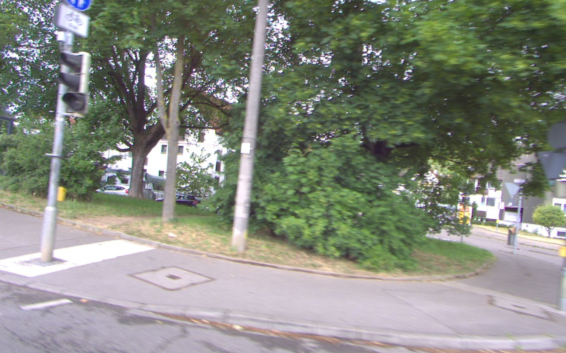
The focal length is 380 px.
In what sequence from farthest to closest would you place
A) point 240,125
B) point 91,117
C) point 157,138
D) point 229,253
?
point 157,138 → point 91,117 → point 240,125 → point 229,253

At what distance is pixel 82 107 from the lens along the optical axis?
553 cm

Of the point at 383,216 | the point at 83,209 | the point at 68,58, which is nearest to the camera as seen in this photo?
the point at 68,58

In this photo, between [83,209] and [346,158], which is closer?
[346,158]

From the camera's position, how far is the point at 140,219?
11496 mm

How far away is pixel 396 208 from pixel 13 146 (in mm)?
11478

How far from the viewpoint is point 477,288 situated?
8081 millimetres

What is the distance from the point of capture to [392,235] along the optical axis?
8037mm

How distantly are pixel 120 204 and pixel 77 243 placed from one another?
839 cm

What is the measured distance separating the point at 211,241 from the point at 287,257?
69.1 inches

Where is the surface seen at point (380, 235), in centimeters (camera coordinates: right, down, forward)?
(223, 129, 845)

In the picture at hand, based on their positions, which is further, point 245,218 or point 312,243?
point 312,243

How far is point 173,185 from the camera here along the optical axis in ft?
32.2

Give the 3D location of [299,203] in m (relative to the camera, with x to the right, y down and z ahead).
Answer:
(0.43, 0.66, 9.55)

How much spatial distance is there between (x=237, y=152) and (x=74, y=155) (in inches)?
221

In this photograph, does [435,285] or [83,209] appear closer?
[435,285]

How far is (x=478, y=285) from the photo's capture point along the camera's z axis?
27.3 feet

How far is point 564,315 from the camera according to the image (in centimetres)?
665

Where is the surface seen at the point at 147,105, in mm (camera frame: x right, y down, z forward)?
(-8394, -4231, 24178)

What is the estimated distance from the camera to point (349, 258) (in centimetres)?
889

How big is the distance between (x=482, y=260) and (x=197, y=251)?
1063cm

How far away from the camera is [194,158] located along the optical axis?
3320 cm

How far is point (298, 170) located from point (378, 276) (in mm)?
2708
